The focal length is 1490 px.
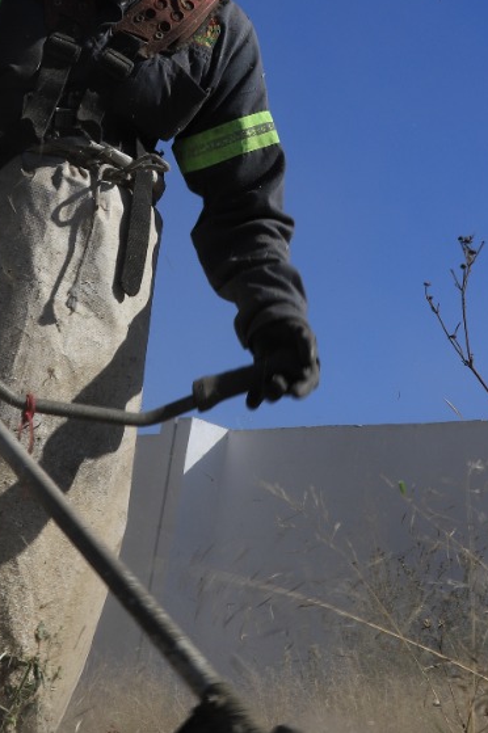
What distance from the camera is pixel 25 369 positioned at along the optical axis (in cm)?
335

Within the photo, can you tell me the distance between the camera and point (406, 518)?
7101 millimetres

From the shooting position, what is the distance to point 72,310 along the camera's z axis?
3415mm

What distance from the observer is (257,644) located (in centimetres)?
774

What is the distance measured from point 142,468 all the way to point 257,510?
0.97 meters

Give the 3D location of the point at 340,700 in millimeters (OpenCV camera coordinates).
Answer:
(274, 963, 4501)

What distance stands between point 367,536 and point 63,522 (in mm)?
5037

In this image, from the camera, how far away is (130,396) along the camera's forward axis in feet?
11.6

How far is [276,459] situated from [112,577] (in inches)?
252

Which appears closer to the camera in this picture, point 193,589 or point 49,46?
point 49,46

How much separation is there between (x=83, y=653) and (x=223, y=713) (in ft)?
5.04

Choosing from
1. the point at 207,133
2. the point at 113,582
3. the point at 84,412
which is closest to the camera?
the point at 113,582

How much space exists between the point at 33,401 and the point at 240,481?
19.6 feet

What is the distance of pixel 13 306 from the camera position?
3.35 meters

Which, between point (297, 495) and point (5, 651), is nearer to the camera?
point (5, 651)

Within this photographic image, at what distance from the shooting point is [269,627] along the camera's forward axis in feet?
24.9

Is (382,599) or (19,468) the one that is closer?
(19,468)

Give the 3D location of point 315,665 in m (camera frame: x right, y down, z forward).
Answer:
(0.28, 1.18, 6.17)

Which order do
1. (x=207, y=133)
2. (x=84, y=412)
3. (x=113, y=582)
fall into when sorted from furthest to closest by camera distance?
(x=207, y=133) → (x=84, y=412) → (x=113, y=582)

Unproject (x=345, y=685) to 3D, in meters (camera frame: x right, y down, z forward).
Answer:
(0.31, 0.99, 4.85)

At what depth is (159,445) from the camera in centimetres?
916

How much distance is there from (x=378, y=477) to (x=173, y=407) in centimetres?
520

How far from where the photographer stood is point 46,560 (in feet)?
11.0
